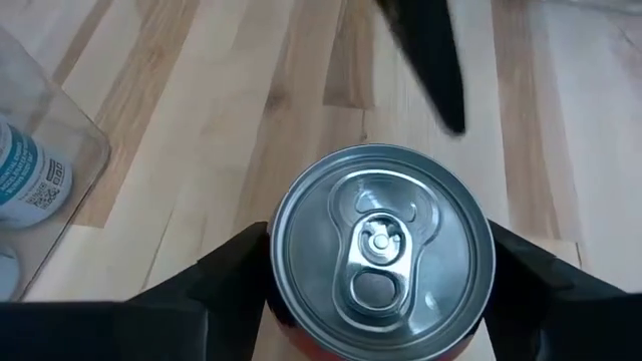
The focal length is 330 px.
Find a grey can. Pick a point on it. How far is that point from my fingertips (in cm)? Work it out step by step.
Where the fingertips would meet: at (357, 238), depth ≈ 10.9 cm
Grey can: at (382, 250), depth ≈ 8.0 cm
Ahead = object depth - fingertip depth = 8.0 - 10.9 = -2.9 cm
Right of the fingertips ≈ 0.3 cm
Down from the fingertips ≈ -0.2 cm
Distance = √(ahead² + right² + down²) = √((-2.9)² + 0.3² + (-0.2)²) = 2.9 cm
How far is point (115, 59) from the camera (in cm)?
28.2
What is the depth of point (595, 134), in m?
0.226
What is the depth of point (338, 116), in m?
0.244
